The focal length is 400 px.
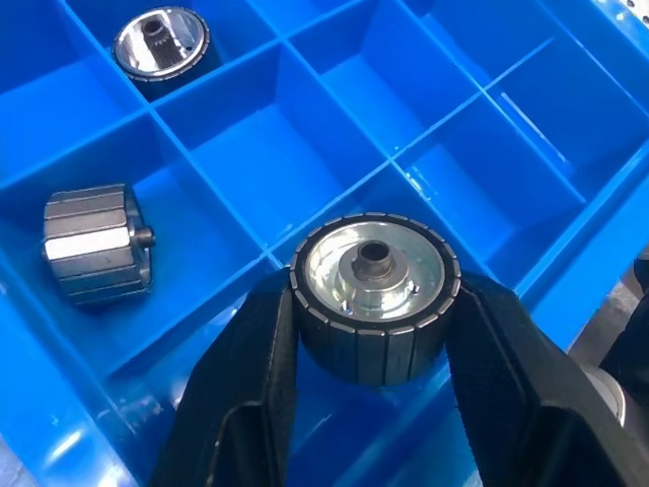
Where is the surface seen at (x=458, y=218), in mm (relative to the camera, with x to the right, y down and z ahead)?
(56, -11, 165)

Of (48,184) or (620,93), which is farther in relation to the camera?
(620,93)

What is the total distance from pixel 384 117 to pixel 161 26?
93 mm

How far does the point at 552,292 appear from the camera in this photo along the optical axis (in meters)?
0.11

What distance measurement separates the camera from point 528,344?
67 mm

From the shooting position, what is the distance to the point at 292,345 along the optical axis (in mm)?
88

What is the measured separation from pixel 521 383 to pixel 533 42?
0.540 ft

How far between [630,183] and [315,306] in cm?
12.8

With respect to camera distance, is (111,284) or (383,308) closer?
(383,308)

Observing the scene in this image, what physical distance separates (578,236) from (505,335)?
8.0 centimetres

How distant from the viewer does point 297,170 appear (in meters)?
0.16

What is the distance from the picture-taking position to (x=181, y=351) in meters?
0.12

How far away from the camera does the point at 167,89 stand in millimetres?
136

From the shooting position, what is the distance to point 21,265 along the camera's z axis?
10.8 cm

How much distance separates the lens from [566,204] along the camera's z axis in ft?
0.47

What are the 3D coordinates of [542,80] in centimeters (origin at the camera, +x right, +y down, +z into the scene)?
(9.7, -7.4, 17.4)

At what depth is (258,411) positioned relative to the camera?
61mm

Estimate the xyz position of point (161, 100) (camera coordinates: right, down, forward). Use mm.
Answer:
(-50, -44, 120)

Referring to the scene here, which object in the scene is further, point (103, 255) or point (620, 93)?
point (620, 93)

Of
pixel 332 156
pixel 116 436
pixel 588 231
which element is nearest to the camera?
pixel 116 436

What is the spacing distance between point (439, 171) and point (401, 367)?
0.11m

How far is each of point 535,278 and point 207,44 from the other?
0.13 meters

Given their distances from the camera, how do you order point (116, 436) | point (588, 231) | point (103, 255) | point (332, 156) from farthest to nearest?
point (332, 156) > point (588, 231) > point (103, 255) > point (116, 436)
